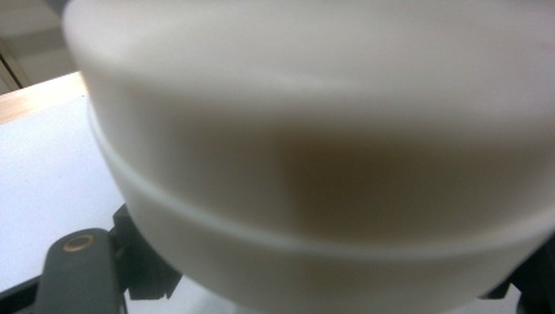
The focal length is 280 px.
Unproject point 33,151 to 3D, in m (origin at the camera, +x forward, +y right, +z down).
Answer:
(0.182, -0.157, -0.004)

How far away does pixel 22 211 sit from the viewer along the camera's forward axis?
14.7cm

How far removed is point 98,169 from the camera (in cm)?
17.1

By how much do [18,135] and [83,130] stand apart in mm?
41

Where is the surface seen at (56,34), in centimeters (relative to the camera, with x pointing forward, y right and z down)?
(107.7, -84.1, -46.8)

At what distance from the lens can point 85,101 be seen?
22.7cm

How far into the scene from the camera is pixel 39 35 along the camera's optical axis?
104.1cm

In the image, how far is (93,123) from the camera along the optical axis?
206 millimetres

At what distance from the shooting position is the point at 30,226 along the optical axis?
14.0 centimetres

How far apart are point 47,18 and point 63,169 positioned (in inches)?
48.72

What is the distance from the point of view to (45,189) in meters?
0.16

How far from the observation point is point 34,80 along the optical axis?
1084 mm

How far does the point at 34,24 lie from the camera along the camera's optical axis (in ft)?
3.33

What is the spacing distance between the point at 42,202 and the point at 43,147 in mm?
53

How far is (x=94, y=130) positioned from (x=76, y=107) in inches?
1.58

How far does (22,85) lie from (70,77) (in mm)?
1073

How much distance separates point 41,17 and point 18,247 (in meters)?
1.28

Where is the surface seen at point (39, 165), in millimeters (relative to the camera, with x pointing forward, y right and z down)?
(172, -145, 6)
